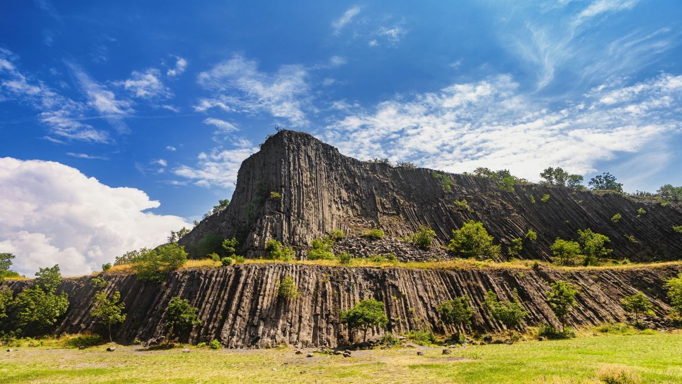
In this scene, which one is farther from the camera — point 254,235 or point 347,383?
point 254,235

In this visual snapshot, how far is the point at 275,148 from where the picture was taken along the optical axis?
218ft

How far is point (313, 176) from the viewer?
6716 cm

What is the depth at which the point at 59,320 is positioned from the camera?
37586 mm

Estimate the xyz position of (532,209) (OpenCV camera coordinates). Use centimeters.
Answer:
(4913, 461, 7721)

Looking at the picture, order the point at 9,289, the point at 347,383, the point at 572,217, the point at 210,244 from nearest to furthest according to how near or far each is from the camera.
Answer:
the point at 347,383, the point at 9,289, the point at 210,244, the point at 572,217

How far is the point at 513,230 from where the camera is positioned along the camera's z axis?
70.8 meters

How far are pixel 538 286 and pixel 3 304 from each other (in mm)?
68043

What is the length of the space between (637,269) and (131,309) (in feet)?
235

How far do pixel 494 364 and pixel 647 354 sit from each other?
10.6 metres

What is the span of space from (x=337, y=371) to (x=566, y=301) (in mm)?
29875

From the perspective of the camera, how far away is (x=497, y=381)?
1447cm

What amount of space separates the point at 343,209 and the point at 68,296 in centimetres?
4890

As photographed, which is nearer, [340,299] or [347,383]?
[347,383]

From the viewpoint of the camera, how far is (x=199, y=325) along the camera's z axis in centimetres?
3290

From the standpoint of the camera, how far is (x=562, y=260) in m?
61.2

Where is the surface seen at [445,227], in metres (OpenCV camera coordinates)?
(24.86, 8.48, 71.84)

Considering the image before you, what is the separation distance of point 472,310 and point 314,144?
50.2m

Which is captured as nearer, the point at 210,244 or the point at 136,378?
the point at 136,378

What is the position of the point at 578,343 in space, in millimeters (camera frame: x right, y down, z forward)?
(21306, 13615, 26813)

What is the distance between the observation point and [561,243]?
62421 mm

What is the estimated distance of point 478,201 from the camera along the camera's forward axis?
79185 millimetres

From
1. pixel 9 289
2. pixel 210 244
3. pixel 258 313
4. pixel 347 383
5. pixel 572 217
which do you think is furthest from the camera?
pixel 572 217
